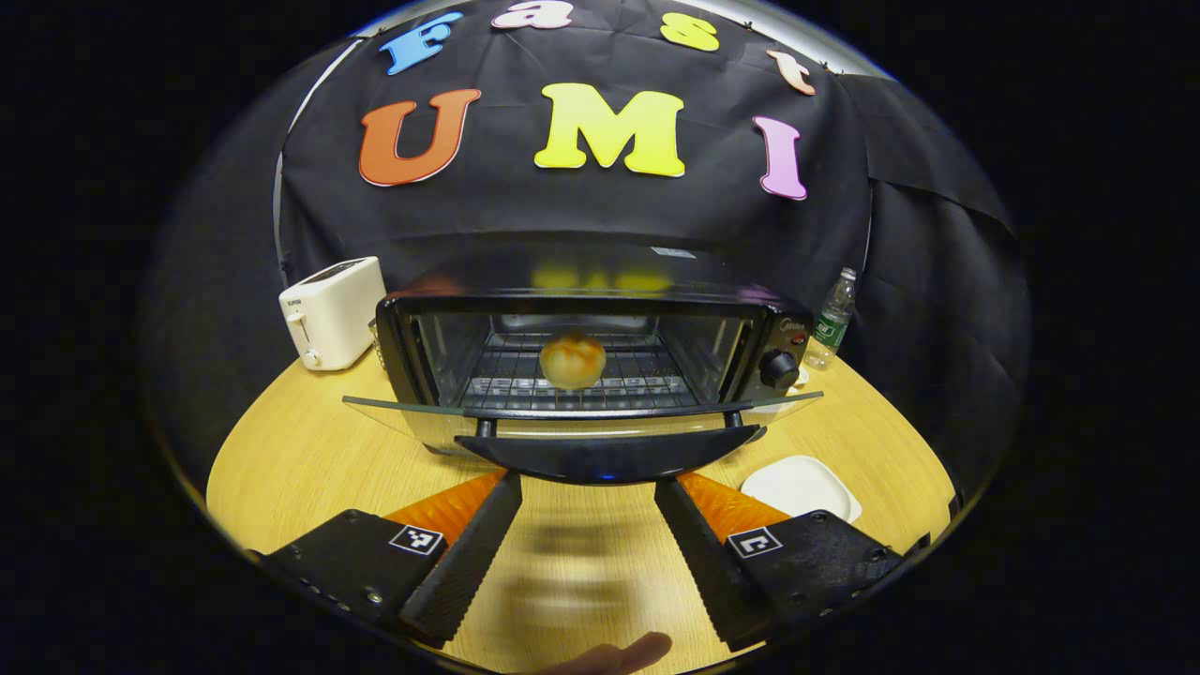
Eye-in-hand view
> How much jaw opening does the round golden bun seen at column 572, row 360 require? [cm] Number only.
6.1
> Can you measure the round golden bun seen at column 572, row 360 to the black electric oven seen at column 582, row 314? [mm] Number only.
101
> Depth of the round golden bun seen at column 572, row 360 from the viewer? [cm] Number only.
26.4
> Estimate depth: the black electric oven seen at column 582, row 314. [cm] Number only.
17.1
